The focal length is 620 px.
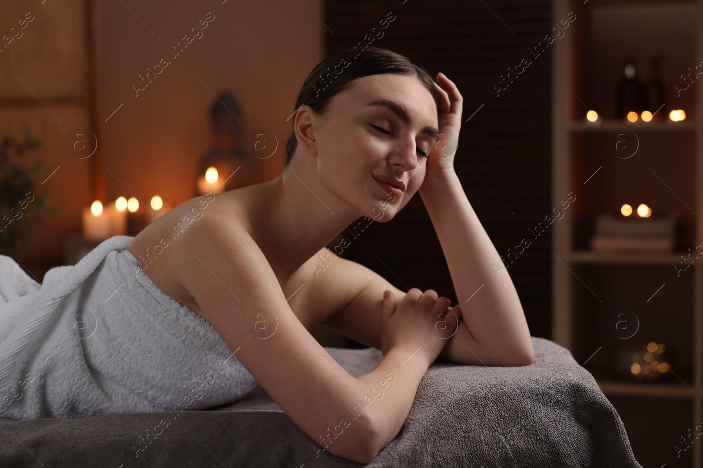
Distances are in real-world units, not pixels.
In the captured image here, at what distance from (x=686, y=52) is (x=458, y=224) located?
198cm

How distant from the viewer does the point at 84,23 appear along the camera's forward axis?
10.6 feet

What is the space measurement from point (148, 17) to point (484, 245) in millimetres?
2680

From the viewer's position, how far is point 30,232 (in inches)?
115

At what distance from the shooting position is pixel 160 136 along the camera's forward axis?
131 inches

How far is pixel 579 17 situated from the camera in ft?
8.40

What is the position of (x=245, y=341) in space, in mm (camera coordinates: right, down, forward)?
(-147, 150, 867)

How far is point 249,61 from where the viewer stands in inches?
127

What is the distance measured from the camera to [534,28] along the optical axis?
2.95 m

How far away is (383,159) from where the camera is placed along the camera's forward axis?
1.03 m

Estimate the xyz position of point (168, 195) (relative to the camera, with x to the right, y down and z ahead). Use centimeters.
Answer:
(-98, -21, 335)

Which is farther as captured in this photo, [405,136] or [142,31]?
[142,31]

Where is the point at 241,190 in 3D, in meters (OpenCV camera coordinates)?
(-0.19, -0.08, 1.10)

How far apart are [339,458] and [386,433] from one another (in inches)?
2.8

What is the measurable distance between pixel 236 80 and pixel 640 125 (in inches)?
77.0

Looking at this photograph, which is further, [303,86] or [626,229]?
[626,229]

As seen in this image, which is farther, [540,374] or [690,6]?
[690,6]

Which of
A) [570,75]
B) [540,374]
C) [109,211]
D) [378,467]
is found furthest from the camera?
[109,211]

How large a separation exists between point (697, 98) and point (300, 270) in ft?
5.95

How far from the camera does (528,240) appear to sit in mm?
3014

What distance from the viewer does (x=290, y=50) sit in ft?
10.5

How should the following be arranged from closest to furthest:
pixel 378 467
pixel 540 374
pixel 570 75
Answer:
pixel 378 467 → pixel 540 374 → pixel 570 75

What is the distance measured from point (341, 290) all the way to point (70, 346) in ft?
1.77
